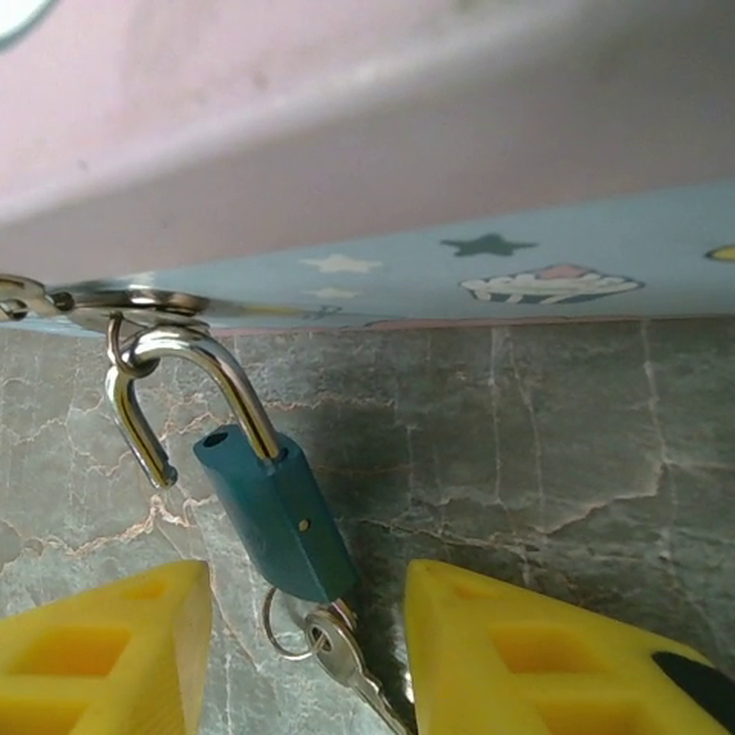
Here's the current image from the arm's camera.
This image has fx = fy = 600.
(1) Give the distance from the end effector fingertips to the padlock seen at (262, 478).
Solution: 21 mm
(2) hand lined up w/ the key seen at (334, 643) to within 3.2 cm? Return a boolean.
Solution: true
